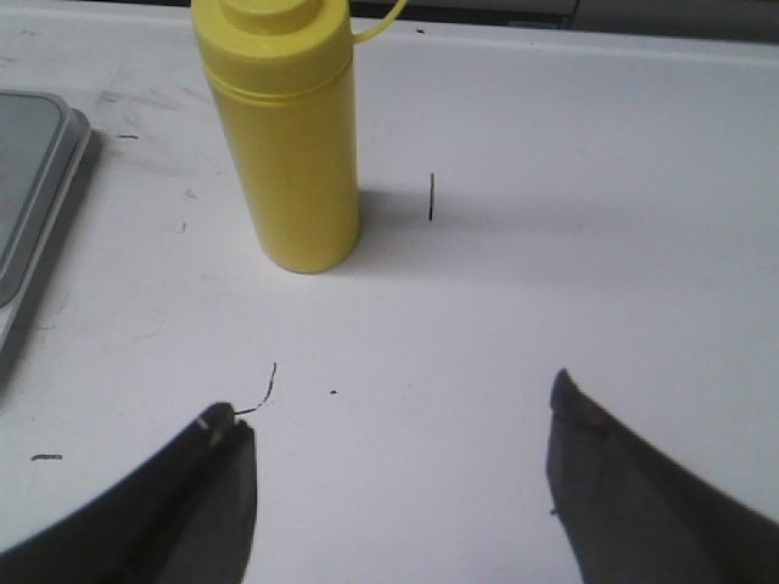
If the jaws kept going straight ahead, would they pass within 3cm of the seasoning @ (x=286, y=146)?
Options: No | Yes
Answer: No
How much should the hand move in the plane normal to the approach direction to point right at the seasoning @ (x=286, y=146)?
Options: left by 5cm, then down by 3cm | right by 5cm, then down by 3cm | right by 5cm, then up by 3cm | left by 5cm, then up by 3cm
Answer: left by 5cm, then up by 3cm
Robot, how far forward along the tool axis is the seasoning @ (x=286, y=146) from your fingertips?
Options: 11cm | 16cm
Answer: 16cm
